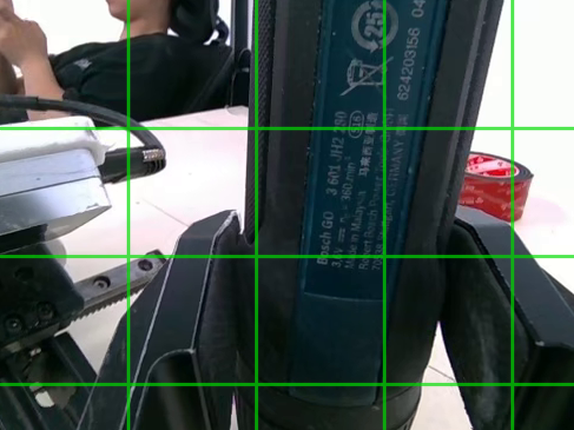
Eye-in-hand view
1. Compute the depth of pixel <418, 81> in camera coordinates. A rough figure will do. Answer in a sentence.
Relative to the camera, pixel <418, 81> sits at a depth of 62 mm.
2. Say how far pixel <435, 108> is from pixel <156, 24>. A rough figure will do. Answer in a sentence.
The distance from pixel <435, 108> to pixel <156, 24> is 1100 mm.
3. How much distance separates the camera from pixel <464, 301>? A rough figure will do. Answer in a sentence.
In this image, the depth of pixel <464, 301> is roughly 74 mm.
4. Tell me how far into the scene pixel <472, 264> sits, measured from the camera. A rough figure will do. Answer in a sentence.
Seen from the camera, pixel <472, 264> lies at a depth of 72 mm.
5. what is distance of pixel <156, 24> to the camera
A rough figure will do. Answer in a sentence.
Pixel <156, 24> is at a depth of 1032 mm.
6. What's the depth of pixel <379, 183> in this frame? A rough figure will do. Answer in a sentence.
The range from the camera to pixel <379, 183> is 67 mm.
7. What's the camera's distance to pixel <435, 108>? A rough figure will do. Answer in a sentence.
Pixel <435, 108> has a depth from the camera of 64 mm.
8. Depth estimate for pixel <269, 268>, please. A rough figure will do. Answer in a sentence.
Seen from the camera, pixel <269, 268> lies at a depth of 77 mm.
